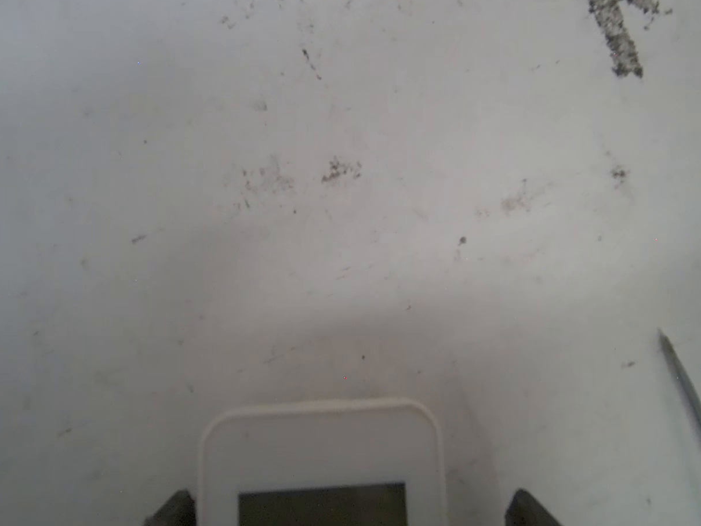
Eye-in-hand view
How far from the camera would you say point (347, 99) is (centimeters)? -> 12
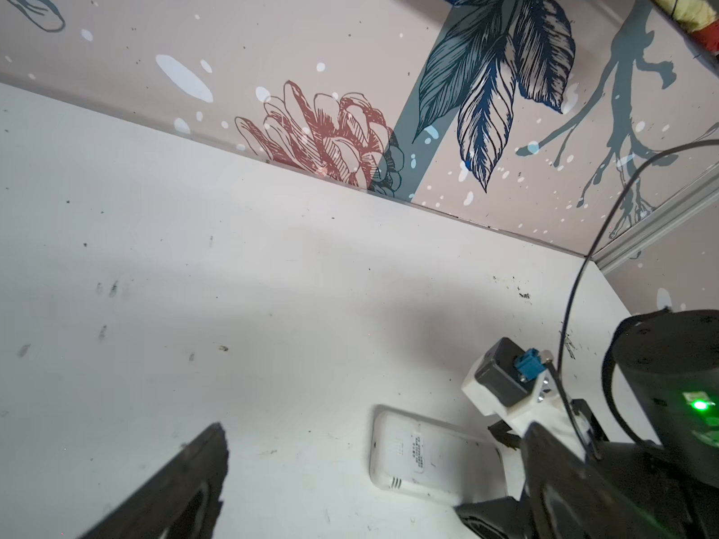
How far from the camera would you say point (654, 483) is (centimeters)? -> 17
